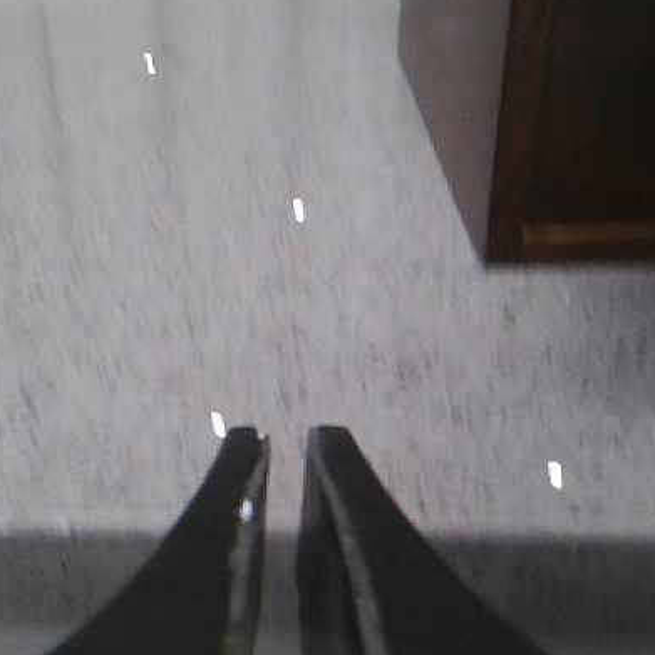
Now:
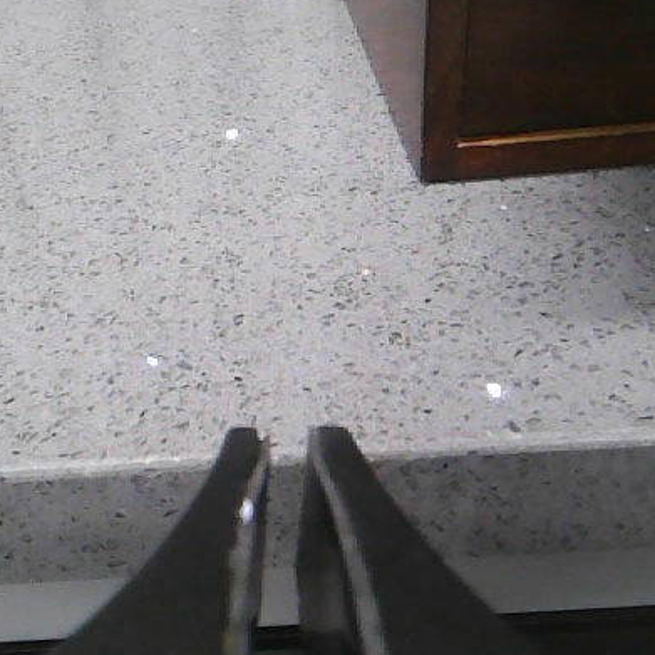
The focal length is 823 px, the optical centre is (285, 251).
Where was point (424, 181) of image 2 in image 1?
[488, 267]
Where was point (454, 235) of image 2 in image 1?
[517, 321]
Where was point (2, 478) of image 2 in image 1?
[71, 523]
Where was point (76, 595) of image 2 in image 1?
hidden
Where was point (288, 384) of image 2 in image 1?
hidden
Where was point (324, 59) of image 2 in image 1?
[388, 141]
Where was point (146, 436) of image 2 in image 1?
hidden
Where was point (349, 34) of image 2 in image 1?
[413, 118]
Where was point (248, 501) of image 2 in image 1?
on the gripper
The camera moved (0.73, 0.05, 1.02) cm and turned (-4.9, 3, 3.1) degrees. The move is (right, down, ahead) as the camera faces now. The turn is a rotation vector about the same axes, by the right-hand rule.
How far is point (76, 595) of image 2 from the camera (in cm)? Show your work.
In image 1: hidden, so can't triangulate
Depth ≈ 21.2 cm
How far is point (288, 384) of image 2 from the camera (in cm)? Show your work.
In image 1: hidden, so can't triangulate
Depth ≈ 20.8 cm
